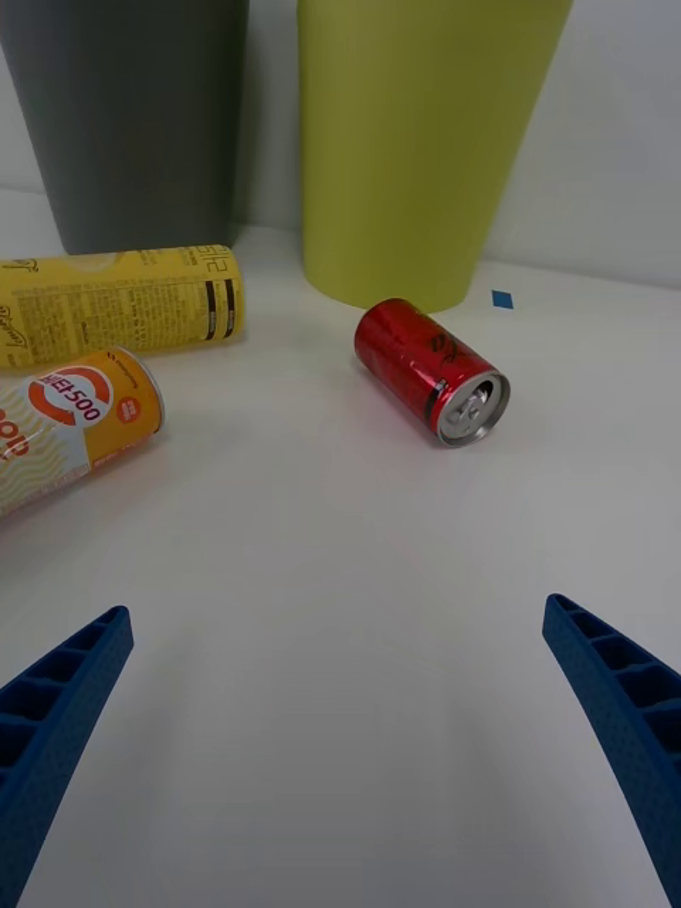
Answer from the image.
### Not the length, the width: how wide is the red can at (430, 371) (mm)? Tell me briefly.
Maybe 50 mm.

### The length of the red can at (430, 371) is what (mm)? Tell me briefly.
About 110 mm, I think.

### Let me know the depth of the red can at (430, 371). In mm, please. Tell me briefly.
Somewhere near 324 mm.

